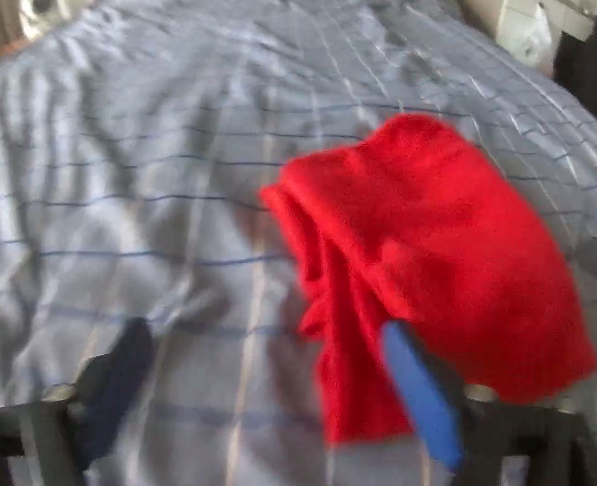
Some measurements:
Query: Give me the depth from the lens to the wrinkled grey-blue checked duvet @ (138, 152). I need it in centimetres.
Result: 28.6
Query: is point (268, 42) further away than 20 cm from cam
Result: Yep
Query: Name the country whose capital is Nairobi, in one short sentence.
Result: Nairobi is the capital of Kenya.
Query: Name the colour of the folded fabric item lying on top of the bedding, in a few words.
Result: Bright red
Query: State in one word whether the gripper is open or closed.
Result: Open
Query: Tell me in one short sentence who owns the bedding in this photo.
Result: I can't tell who owns the bedding from the photo.
